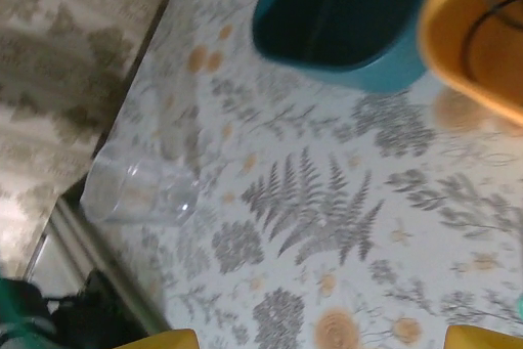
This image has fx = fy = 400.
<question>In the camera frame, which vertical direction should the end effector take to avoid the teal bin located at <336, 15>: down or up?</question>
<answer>Down</answer>
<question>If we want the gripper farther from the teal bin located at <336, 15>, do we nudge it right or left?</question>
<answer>Left</answer>
